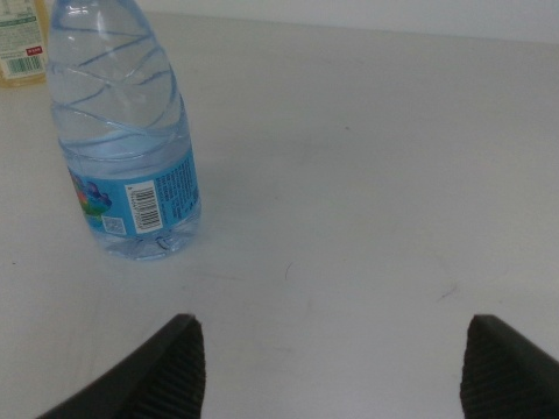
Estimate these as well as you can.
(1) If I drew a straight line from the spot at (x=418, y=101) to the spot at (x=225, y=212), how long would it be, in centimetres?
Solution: Just about 22.1 cm.
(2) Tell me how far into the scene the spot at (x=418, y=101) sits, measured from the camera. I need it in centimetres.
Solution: Roughly 46.0 cm.
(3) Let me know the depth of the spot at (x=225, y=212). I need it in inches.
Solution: I'd say 13.4 in.
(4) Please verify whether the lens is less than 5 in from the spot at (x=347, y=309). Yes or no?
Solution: no
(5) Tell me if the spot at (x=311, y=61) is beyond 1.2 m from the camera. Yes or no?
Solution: no
